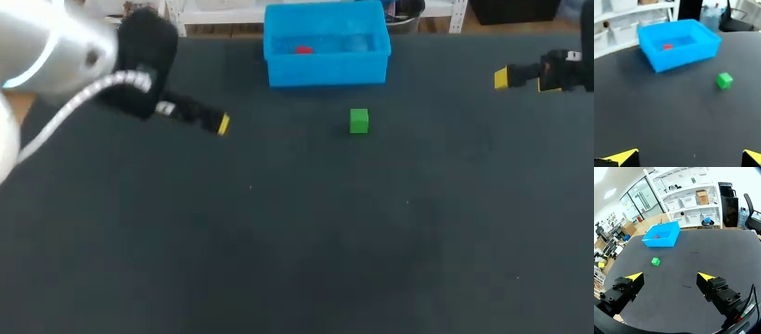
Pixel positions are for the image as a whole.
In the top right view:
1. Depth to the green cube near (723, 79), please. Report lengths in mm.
372 millimetres
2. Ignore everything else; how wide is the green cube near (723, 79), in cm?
4.8 centimetres
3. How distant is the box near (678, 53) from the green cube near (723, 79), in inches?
5.5 inches
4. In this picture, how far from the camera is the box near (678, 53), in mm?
369 millimetres
